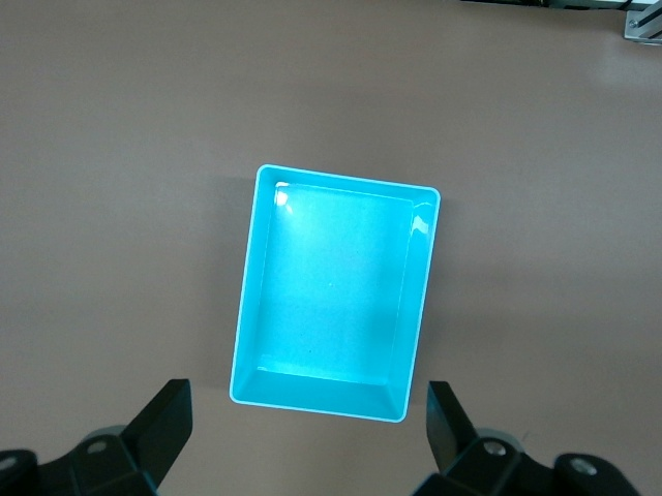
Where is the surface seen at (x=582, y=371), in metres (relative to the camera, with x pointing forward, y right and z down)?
(0.657, 0.411, 0.197)

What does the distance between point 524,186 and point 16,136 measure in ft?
2.586

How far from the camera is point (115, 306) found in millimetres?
624

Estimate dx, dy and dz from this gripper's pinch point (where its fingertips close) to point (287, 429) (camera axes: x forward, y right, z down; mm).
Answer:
(482, -66, 224)

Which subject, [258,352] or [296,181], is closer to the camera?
[296,181]

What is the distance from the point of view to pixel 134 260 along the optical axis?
0.621 m

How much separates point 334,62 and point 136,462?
0.612 metres

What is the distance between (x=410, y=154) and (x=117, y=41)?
47.5 centimetres

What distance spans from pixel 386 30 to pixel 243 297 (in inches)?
17.87

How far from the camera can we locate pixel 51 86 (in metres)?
0.599

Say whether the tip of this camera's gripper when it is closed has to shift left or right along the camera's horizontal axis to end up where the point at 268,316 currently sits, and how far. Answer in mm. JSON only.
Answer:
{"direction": "left", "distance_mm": 93}

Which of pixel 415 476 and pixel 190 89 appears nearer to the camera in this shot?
pixel 190 89

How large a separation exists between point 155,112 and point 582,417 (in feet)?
2.774

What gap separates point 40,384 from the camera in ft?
2.061

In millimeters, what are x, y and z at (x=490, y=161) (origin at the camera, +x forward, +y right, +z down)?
(629, 246, -143)

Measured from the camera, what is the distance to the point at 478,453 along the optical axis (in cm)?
10.5

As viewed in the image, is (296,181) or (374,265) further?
(374,265)

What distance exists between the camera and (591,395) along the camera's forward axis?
66.0 centimetres

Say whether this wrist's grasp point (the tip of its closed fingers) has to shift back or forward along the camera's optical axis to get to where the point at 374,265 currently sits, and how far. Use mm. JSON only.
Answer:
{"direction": "forward", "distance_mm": 468}

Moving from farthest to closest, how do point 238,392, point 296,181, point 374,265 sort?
point 374,265 → point 296,181 → point 238,392

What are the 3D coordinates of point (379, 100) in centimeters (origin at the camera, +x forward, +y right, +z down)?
(61.7, 6.9, -23.4)

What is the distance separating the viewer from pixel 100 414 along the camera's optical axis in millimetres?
635

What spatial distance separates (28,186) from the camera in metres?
0.607

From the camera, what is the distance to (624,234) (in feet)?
2.111

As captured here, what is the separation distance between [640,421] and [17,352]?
1.019 m

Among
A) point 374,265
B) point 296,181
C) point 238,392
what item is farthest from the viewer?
point 374,265

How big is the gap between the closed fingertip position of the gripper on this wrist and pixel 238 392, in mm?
429
